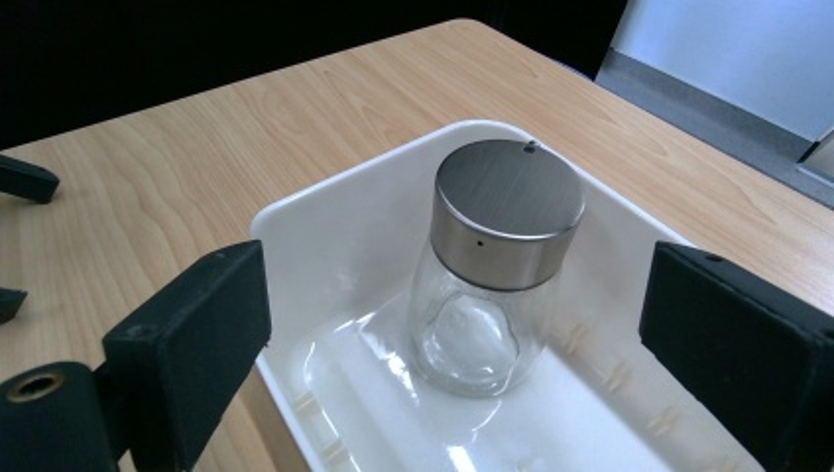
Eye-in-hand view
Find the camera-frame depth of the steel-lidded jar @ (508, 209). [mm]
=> 134
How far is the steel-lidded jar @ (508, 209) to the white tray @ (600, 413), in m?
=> 0.125
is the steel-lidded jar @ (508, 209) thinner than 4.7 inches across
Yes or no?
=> yes
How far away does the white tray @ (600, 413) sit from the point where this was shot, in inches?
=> 7.8
